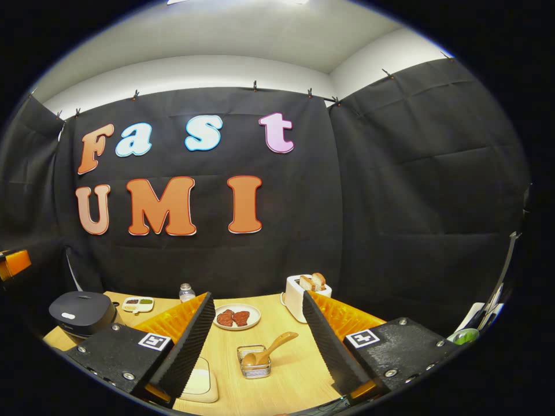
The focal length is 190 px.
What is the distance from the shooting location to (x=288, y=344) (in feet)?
1.396

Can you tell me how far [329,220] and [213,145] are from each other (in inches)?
29.83

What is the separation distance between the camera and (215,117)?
0.839 meters

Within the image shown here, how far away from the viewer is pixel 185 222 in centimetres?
78.7

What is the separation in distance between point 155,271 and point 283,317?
2.156ft

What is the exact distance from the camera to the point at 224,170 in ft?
2.787

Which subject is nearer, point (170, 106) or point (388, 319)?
point (388, 319)

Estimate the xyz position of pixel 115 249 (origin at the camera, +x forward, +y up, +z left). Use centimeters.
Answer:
(66.0, -24.5, 82.7)

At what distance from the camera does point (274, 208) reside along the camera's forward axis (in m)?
0.920

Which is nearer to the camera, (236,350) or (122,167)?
(236,350)

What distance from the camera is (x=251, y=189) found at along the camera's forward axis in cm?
88.6

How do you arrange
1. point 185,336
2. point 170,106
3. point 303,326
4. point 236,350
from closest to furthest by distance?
point 185,336, point 236,350, point 303,326, point 170,106

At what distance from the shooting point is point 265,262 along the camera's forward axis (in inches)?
35.45

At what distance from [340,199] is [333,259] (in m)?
0.391

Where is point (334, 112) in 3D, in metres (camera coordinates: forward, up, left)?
(1.043, 0.716, -0.397)

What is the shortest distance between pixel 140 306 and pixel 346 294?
1.072 m

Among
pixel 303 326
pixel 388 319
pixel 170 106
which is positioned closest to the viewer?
pixel 303 326

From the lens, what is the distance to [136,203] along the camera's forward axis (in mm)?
704

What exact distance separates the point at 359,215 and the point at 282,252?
1.511 ft

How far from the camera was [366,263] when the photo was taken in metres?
0.842

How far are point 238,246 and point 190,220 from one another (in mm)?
271

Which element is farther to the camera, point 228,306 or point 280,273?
point 280,273

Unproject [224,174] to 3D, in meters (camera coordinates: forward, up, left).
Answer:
(0.849, 0.185, 0.250)
